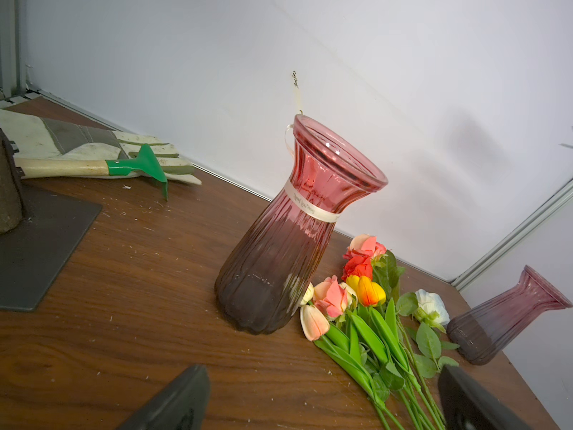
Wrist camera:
I need to move sideways to line up with the wooden handle seen at (35,167), and the move is 31.3 centimeters left.
In the tool frame, the up-or-down offset from the tool line to the wooden handle seen at (35,167) is 3.0 centimeters up.
For the fingertips to be even with the wooden handle seen at (35,167), the arm must advance 20.5 centimeters.
